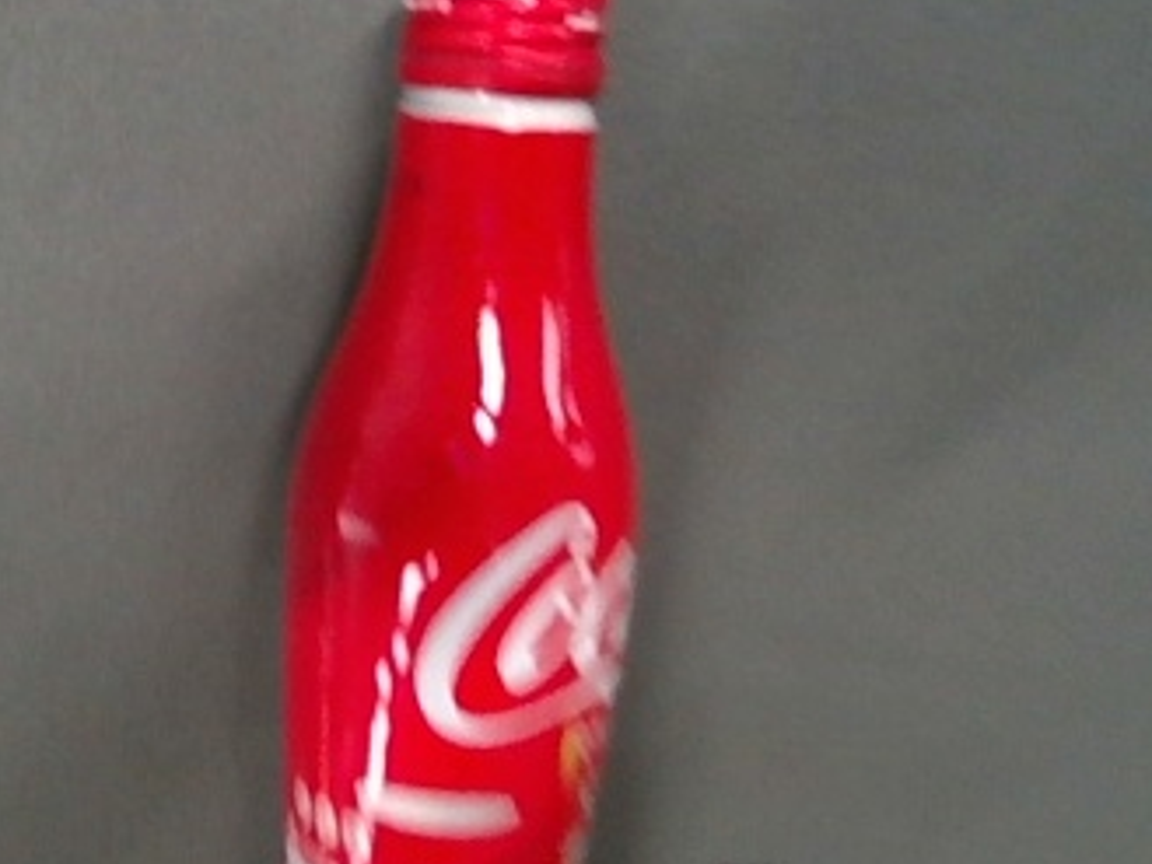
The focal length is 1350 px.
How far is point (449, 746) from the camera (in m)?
0.185
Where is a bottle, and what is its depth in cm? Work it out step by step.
Pixel: (460, 533)
Endpoints: (287, 562), (633, 579)
Size in the image = √((633 − 287)² + (579 − 562)²) = 346 px
Real size ≈ 5.0 cm
Distance from the camera = focal length × real size / size in the image = 1350 × 5.0 / 346 = 19.5 cm
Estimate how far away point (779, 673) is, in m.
0.246
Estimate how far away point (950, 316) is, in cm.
22.9
